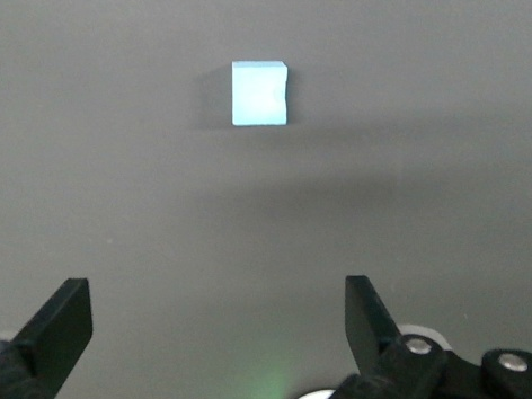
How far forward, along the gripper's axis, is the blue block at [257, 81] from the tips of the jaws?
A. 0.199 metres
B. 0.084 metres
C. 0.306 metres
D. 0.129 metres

C

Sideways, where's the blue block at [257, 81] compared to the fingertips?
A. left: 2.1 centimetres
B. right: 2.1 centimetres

B

